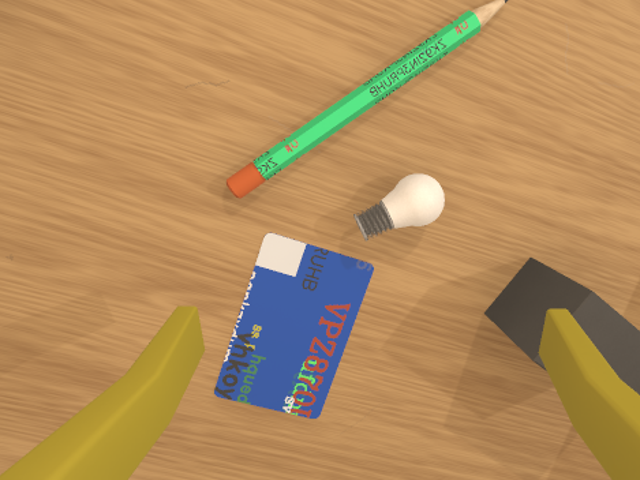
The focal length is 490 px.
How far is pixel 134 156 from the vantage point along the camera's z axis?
21.7 cm

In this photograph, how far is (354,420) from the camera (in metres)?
0.254

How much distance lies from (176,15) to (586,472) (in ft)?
1.039

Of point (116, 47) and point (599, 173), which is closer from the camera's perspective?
point (116, 47)

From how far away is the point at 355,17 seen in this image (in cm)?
20.9

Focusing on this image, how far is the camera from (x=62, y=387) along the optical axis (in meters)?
0.239

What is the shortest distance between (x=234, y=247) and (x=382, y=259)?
0.070m

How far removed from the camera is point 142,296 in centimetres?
23.1

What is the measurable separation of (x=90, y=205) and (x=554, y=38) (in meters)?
0.219

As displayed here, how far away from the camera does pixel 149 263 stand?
22.8 cm

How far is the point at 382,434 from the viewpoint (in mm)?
257

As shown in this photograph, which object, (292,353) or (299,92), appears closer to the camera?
(299,92)

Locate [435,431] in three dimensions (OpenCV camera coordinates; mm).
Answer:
(62, 103, 258)

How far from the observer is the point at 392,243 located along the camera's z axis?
0.233 meters

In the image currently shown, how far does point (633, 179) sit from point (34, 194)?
0.909ft

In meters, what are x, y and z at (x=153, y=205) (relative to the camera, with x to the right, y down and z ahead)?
(-0.072, -0.015, 0.222)
